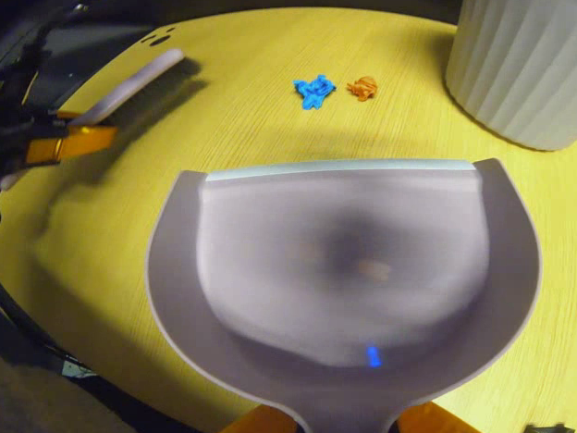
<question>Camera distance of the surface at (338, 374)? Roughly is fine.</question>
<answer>128 mm, roughly.</answer>
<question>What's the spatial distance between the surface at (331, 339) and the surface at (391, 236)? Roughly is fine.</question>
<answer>My estimate is 73 mm.</answer>
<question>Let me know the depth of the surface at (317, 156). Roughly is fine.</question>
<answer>277 mm or so.</answer>
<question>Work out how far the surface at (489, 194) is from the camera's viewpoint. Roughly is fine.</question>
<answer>Around 145 mm.</answer>
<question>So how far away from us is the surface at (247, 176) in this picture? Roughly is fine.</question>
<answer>The surface at (247, 176) sits about 191 mm away.</answer>
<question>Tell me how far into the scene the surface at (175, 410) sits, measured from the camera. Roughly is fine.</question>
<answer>Roughly 188 mm from the viewpoint.</answer>
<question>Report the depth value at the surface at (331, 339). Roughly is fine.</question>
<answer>About 142 mm.</answer>
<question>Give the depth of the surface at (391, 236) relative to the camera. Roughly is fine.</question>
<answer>I'd say 158 mm.</answer>
